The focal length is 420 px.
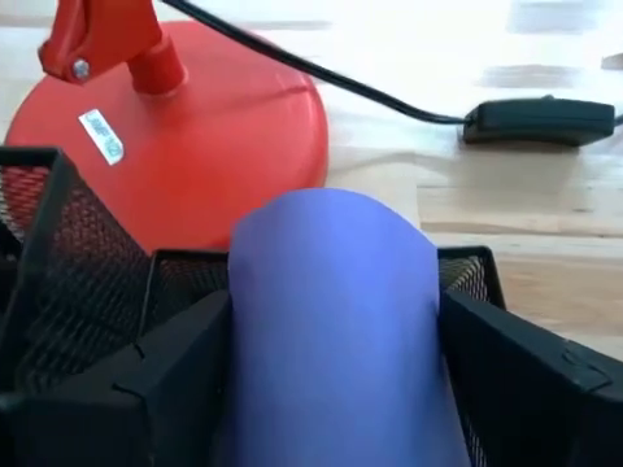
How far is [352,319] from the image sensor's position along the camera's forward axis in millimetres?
91

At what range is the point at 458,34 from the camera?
0.824 ft

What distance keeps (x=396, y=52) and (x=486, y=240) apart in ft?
0.41

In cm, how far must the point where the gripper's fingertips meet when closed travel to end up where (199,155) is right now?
10.0

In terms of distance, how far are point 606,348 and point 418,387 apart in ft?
0.39

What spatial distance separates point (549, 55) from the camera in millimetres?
242

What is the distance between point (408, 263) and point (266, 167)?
3.40 inches

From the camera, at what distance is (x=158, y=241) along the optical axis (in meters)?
0.16

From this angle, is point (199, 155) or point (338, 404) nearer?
point (338, 404)

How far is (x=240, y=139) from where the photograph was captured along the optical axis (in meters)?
0.18

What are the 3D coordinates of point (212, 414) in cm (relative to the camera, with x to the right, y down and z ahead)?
(-2.1, 3.7, 8.6)

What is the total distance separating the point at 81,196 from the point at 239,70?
0.13m

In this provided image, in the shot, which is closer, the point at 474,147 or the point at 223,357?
the point at 223,357

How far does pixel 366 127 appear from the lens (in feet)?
0.71

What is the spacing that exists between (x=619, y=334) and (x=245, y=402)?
6.29 inches

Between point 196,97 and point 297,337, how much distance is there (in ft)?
0.47

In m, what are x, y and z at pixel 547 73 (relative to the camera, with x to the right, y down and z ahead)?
(0.130, -0.089, 0.236)

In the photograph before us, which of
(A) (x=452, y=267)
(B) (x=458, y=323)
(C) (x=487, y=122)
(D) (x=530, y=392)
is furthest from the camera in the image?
(C) (x=487, y=122)

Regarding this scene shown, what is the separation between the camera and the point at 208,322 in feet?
0.28

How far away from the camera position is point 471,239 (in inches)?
7.42

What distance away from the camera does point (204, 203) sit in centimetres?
16.5

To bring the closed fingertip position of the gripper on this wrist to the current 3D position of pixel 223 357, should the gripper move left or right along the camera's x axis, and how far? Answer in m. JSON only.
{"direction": "left", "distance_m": 0.027}

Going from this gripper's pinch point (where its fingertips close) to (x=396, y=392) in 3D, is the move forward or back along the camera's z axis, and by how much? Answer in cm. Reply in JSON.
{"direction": "back", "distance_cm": 2.2}

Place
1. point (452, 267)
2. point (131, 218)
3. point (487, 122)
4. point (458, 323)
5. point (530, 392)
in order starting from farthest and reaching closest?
point (487, 122) → point (131, 218) → point (452, 267) → point (458, 323) → point (530, 392)

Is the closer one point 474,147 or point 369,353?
point 369,353

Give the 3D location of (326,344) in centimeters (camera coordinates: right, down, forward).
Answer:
(0.3, 2.3, 8.7)

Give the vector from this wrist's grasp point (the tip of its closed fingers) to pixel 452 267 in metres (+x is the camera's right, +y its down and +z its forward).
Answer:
(0.035, -0.008, 0.021)
